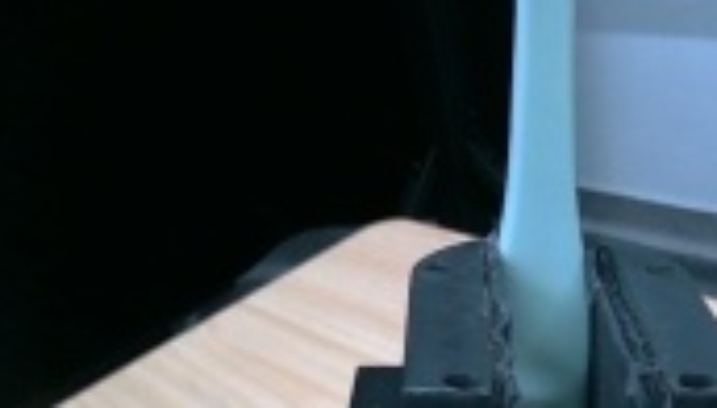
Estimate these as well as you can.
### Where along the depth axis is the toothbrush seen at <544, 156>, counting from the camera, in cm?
Around 9.9 centimeters.

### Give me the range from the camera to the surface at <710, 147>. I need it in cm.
That's 165.6 centimeters.

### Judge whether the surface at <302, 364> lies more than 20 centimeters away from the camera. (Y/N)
Y

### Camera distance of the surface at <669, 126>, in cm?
Maybe 170.0 centimeters.

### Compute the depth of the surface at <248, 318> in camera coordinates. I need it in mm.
I'd estimate 569 millimeters.

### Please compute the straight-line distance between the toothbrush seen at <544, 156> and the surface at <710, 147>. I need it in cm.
approx 168.9 centimeters

